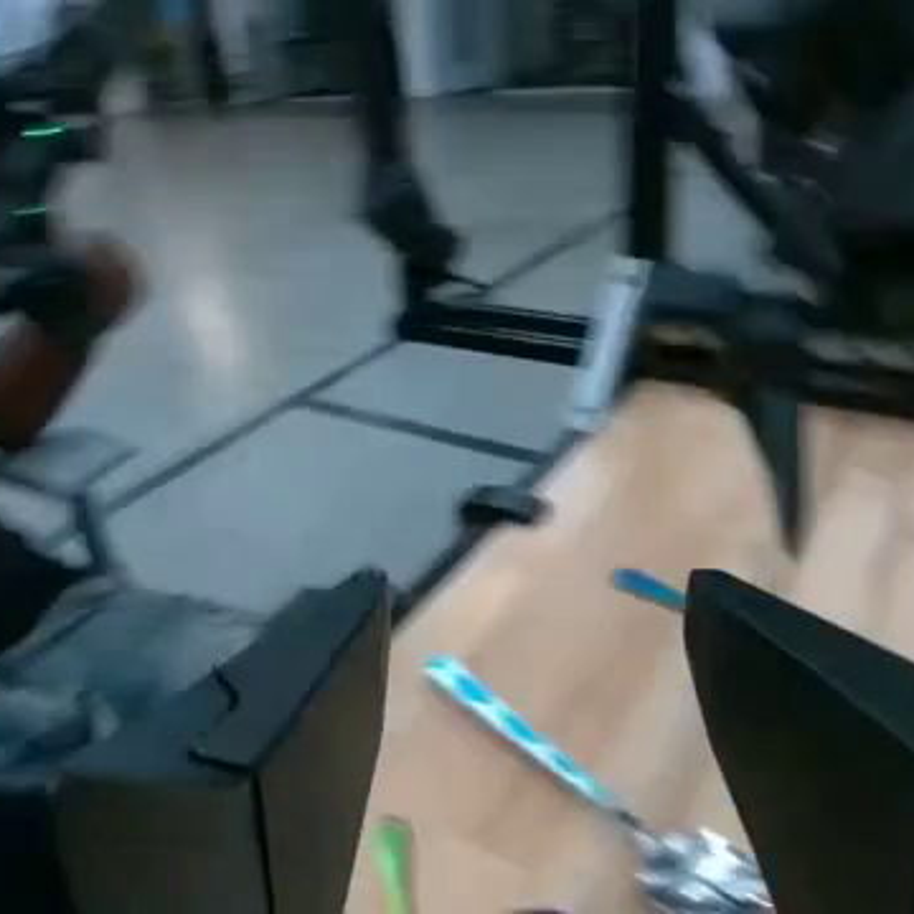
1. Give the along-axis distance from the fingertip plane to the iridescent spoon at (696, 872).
~149mm
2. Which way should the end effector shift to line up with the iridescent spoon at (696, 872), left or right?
Right
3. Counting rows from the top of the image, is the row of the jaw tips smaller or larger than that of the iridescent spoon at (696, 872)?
Smaller
